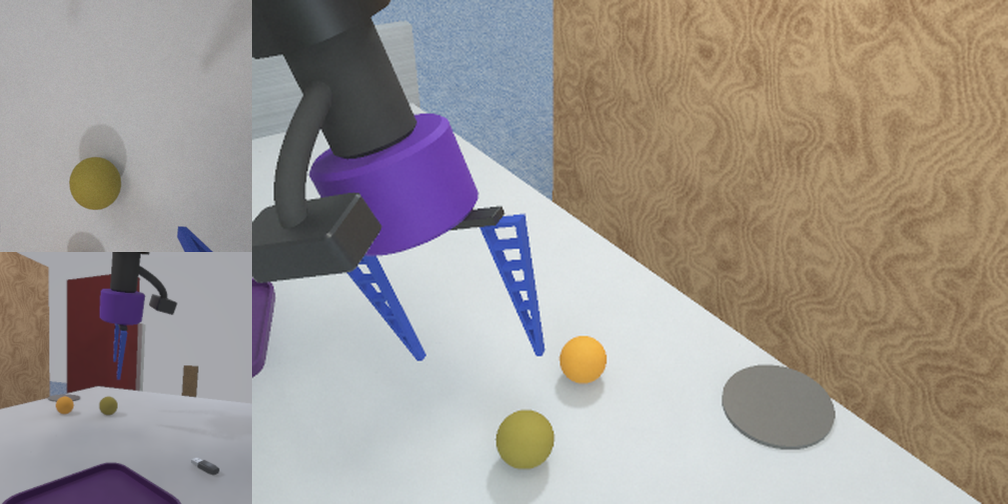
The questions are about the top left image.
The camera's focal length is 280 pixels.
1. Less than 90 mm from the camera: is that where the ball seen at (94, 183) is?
no
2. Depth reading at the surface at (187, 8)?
approx. 209 mm
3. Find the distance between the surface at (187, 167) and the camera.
approx. 230 mm
